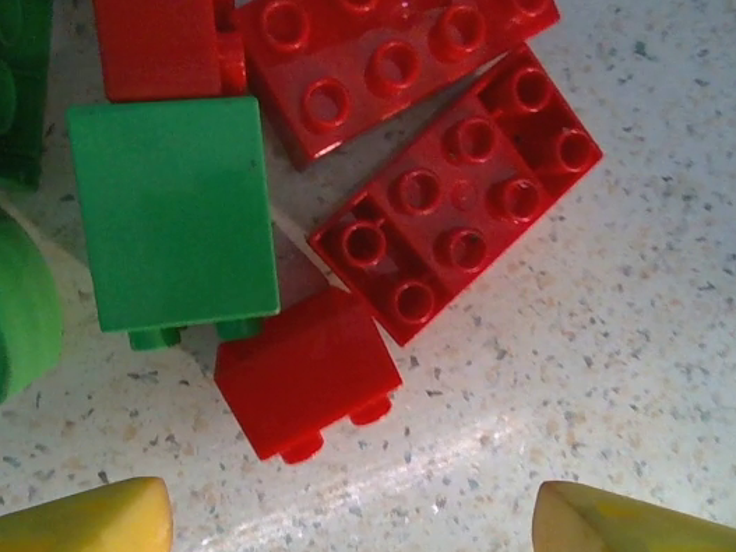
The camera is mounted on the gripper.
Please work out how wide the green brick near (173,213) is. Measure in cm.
3.1 centimeters
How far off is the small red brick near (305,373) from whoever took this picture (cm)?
10.2 centimeters
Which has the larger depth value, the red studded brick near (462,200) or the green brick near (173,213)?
the red studded brick
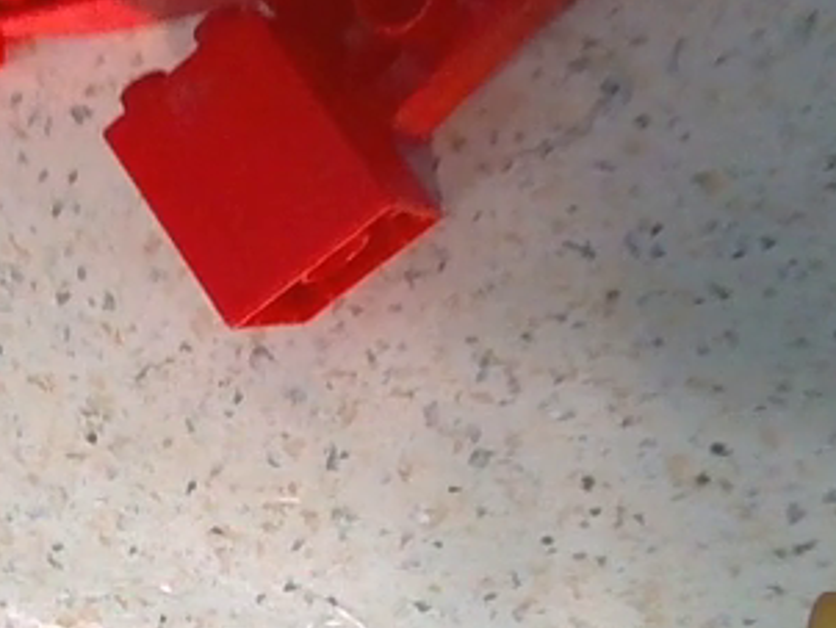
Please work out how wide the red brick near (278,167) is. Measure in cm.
3.7 centimeters
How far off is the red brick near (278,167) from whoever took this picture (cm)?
16.0 centimeters
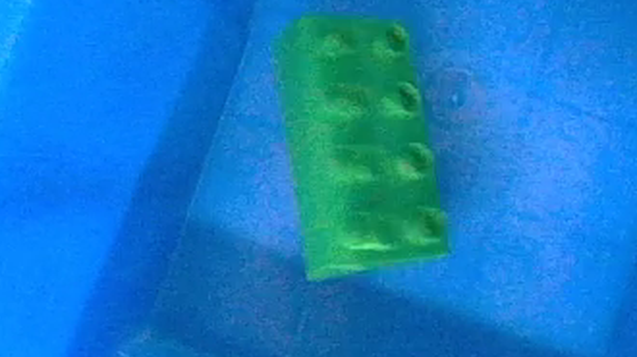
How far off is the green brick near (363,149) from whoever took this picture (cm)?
19.4 centimeters
